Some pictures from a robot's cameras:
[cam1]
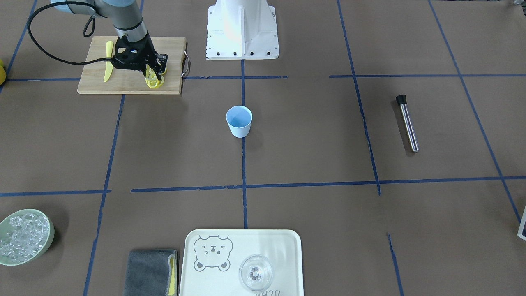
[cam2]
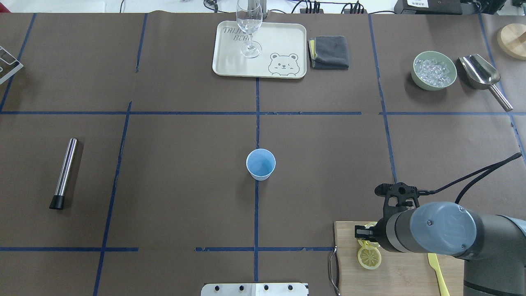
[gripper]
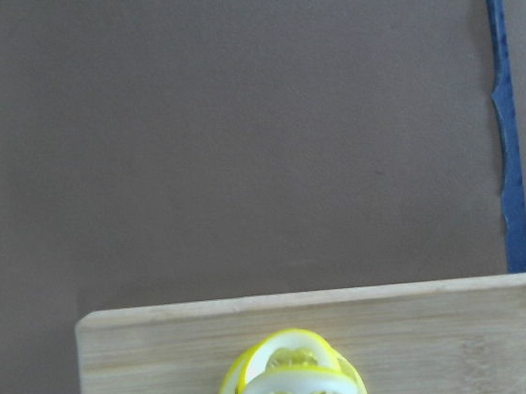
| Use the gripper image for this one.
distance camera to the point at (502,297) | 17 cm. |
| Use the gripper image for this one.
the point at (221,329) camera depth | 17 cm. |
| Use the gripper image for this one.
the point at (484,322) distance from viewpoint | 17 cm. |
